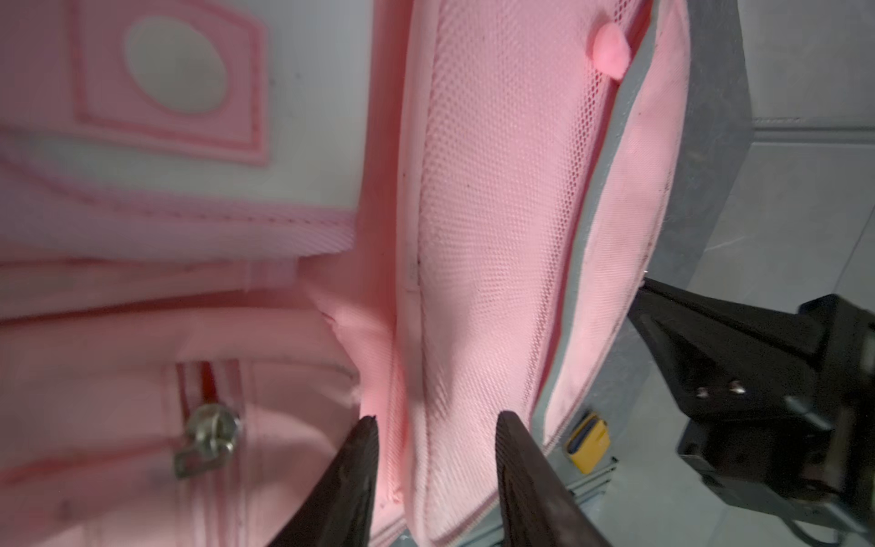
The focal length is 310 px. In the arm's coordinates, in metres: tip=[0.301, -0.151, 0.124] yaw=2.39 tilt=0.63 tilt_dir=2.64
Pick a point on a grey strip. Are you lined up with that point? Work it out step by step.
Grey strip: at (627, 94)
Where the gripper would land if it went straight down: (414, 412)
Error right in the image ~ 0.100 m
Error up in the image ~ 0.099 m
Image right, in the arm's axes = (cos(yaw), sin(yaw)) = (cos(2.39), sin(2.39)) = (-0.731, 0.683)
Image up, in the arm's axes = (-sin(yaw), cos(yaw)) = (-0.683, -0.731)
Move = error right * image right + error up * image up = 0.100 * (-0.731, 0.683) + 0.099 * (-0.683, -0.731) = (-0.141, -0.004) m
New position = tip + move = (0.301, -0.151) + (-0.141, -0.004) = (0.160, -0.155) m
Distance to move = sqrt((-0.141)**2 + (-0.004)**2) = 0.141 m
Lined up (within 0.02 m)? 0.141 >= 0.02, so no
